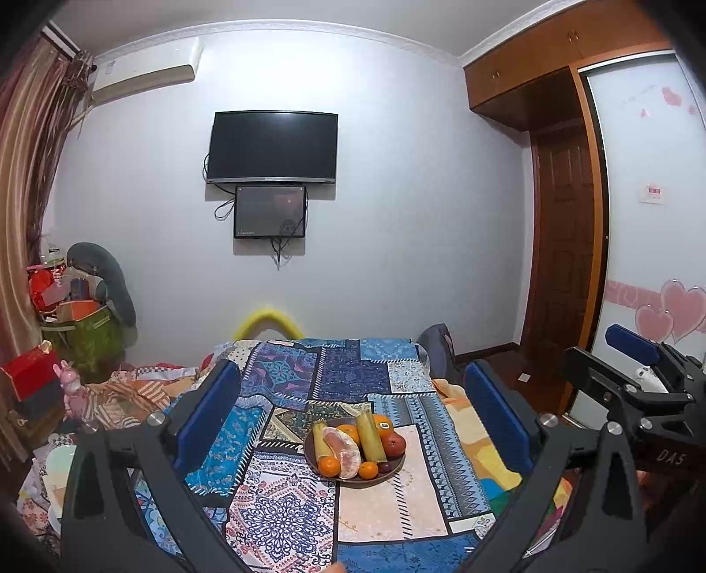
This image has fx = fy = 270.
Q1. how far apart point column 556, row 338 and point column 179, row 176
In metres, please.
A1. 2.88 m

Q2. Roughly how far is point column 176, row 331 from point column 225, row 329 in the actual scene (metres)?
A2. 0.33 m

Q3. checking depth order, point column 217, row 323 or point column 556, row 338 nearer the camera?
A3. point column 217, row 323

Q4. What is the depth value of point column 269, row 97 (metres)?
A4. 1.29 m

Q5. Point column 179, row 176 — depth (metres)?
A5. 1.24 m

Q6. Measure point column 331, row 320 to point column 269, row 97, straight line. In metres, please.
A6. 1.44 m

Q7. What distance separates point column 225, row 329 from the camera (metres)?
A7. 1.47 m

